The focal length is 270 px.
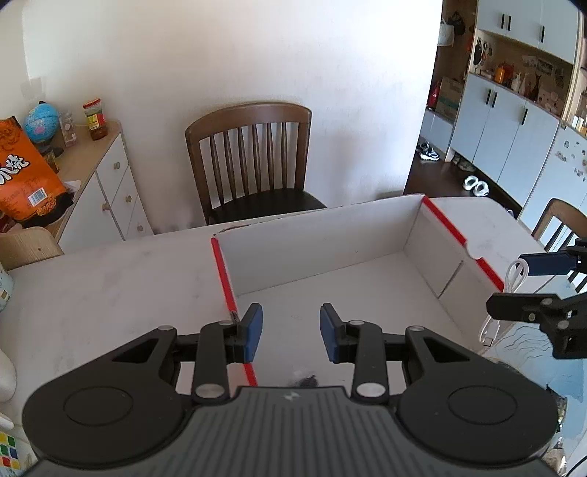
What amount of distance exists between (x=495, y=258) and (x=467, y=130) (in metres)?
2.24

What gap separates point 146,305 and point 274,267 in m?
0.18

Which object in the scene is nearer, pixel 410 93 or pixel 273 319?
pixel 273 319

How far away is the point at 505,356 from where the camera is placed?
27.3 centimetres

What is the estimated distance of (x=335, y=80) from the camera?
2.931 feet

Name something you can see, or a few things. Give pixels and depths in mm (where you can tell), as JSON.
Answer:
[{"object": "colour cube", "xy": [7, 451]}, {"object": "cable", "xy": [514, 275]}, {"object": "brown wooden chair", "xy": [253, 161], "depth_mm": 1000}]

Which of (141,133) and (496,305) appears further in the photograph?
(141,133)

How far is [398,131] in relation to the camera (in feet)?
3.69

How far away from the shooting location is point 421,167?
2.26m

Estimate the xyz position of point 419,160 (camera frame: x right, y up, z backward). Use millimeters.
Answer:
(1251, 813, -2356)

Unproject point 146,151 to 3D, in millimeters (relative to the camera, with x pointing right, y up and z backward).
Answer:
(-529, 346, -873)

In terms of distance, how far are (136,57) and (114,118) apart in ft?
0.76

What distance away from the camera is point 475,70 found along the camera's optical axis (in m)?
1.67

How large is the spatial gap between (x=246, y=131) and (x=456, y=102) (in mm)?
2202

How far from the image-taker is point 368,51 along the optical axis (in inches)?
32.43

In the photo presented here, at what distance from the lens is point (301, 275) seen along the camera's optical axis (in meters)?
0.36

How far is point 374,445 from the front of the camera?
0.137 ft

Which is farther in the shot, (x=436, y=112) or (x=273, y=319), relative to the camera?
(x=436, y=112)
